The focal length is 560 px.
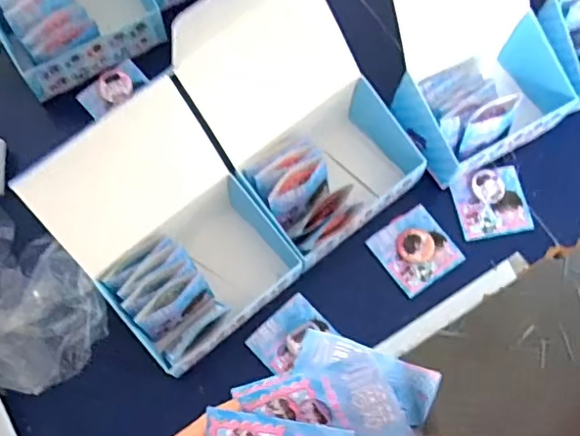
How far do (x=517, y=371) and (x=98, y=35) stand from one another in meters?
1.139

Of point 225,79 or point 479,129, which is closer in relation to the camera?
point 225,79

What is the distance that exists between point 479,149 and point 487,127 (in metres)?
0.020

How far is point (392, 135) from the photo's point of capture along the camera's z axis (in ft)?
1.781

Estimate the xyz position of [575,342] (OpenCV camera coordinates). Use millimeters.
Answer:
(654, 288, 1289)

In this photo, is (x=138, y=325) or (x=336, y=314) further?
(x=336, y=314)

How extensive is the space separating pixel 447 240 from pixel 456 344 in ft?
2.696

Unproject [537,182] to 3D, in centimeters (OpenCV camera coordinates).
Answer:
(25.0, -3.3, 58.8)

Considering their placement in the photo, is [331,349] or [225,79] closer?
[331,349]

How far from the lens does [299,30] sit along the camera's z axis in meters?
0.505

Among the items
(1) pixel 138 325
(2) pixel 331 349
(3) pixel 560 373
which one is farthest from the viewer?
(3) pixel 560 373

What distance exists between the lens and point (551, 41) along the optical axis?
0.584m

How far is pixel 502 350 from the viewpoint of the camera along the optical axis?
128.9 cm

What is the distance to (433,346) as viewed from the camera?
4.209 feet

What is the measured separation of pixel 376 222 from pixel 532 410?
0.965m

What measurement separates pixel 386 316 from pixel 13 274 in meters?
0.350

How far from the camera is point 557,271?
131.6 centimetres

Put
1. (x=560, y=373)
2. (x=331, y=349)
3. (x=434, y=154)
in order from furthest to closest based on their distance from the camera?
(x=560, y=373) → (x=434, y=154) → (x=331, y=349)

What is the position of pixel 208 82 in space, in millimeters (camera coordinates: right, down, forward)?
(-65, -106, 466)

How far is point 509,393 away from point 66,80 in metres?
1.145

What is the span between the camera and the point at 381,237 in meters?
0.551

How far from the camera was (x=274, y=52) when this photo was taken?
496mm

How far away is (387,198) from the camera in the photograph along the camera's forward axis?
523 millimetres
